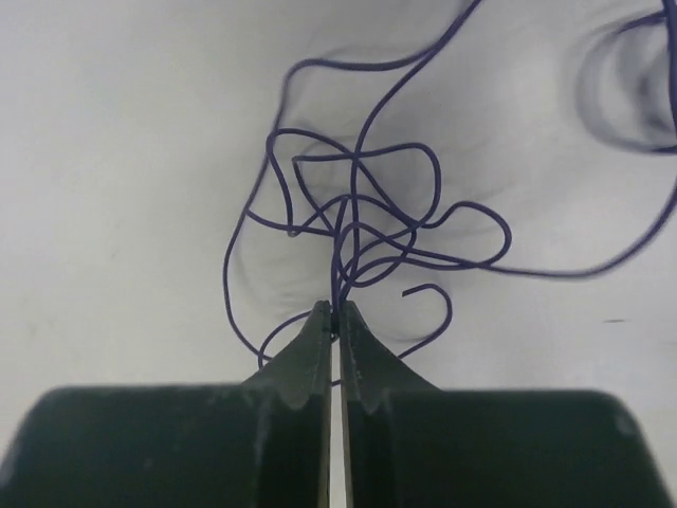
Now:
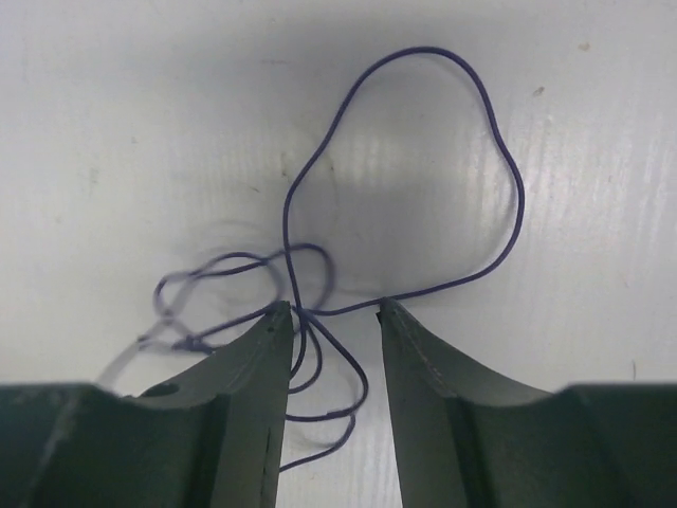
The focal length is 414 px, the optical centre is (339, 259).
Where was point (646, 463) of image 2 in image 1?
on the gripper
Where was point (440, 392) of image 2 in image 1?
on the gripper
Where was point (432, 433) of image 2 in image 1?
on the gripper
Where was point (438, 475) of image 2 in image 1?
on the gripper
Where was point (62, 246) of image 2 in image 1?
out of view
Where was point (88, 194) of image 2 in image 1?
out of view
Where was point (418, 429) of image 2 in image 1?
on the gripper
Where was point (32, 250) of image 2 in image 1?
out of view
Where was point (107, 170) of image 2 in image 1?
out of view
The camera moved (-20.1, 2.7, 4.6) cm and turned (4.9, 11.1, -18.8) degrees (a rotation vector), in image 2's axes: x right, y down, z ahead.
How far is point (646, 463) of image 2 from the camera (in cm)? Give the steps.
Same point in image 1: it moves with the camera, so can't triangulate
Estimated depth ≈ 3.0 cm
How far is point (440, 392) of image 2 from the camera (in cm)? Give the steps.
Same point in image 1: it moves with the camera, so can't triangulate
Estimated depth ≈ 6.8 cm
